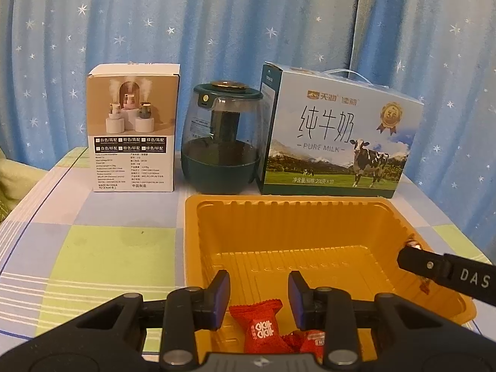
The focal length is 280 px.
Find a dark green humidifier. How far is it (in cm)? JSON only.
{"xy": [222, 126], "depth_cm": 38.8}
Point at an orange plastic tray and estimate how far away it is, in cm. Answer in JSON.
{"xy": [342, 242], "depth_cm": 36.8}
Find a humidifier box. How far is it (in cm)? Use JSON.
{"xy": [132, 99], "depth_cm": 33.4}
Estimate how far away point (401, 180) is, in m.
0.613
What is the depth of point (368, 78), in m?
0.621
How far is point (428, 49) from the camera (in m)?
0.520
